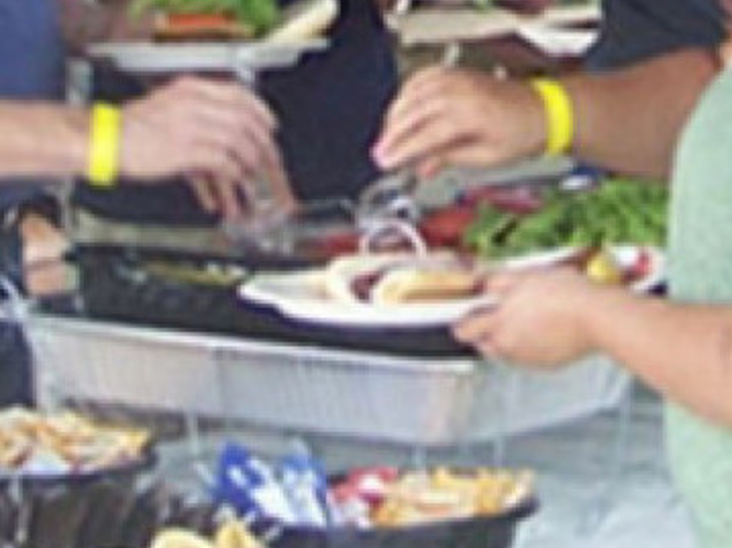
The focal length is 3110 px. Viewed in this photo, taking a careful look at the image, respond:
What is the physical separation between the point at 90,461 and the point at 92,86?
1.26 m

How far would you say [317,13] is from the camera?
3073mm

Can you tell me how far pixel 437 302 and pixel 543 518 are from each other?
267 millimetres

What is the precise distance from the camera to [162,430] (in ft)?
7.96

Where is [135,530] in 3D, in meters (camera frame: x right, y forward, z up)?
(-0.15, 1.99, -0.16)

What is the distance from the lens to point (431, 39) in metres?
3.98

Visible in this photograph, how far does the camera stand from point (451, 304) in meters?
2.20

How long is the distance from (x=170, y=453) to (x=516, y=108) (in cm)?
40

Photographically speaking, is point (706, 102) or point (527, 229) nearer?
point (706, 102)

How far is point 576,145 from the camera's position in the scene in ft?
8.66

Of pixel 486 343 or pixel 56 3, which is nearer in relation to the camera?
pixel 486 343

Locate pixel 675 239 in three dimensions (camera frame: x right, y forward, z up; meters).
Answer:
(0.20, 2.03, 0.02)

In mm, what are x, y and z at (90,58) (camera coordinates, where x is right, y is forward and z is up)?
(-260, 2965, 205)

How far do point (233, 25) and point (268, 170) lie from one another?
44 centimetres

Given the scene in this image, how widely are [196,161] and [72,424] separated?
0.24 m

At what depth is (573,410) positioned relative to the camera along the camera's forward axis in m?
2.36

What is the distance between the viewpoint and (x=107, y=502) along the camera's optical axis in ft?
6.64

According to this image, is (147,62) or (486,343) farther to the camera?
(147,62)

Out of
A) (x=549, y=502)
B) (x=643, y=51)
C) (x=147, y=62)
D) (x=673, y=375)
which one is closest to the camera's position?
(x=673, y=375)

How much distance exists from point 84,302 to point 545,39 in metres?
1.88

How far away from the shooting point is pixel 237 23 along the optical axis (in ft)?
9.75

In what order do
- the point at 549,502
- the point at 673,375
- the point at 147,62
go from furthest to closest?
the point at 147,62
the point at 549,502
the point at 673,375

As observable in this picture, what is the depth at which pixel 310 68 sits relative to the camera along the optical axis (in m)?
3.62
